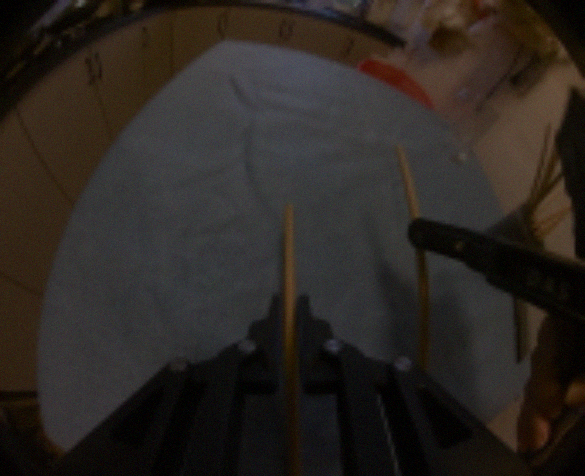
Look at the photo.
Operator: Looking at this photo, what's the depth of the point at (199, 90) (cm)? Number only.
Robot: 22.6
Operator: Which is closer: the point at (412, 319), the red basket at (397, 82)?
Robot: point at (412, 319)
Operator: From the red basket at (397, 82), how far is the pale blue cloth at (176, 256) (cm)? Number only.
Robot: 106.5
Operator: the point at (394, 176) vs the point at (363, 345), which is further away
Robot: point at (394, 176)
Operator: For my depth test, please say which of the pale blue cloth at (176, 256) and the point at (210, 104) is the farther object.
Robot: point at (210, 104)
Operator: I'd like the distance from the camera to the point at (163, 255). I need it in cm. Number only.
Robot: 13.7
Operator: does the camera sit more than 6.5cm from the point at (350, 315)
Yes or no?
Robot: Yes.
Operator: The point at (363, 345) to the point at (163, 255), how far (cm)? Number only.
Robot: 15.6
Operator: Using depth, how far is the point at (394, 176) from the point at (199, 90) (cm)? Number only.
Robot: 27.2
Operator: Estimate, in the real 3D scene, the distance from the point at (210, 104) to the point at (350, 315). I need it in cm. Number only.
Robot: 26.5
